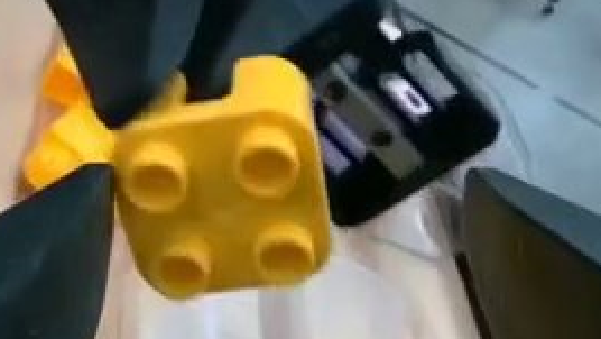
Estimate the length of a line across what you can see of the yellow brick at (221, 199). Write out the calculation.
Physical span ≈ 3.1 cm
Endpoints: (208, 102), (235, 291)
Span in the image = √((235 - 208)² + (291 - 102)²) = 191 px
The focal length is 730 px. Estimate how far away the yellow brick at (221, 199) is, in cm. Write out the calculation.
Distance = focal length × physical span / span in the image = 730 × 3.1 / 191 = 11.8 cm
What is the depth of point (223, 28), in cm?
14.0
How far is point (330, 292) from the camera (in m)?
0.532
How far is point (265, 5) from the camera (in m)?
0.150
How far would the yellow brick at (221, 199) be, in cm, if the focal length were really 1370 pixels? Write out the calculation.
Distance = focal length × physical span / span in the image = 1370 × 3.1 / 191 = 22.2 cm
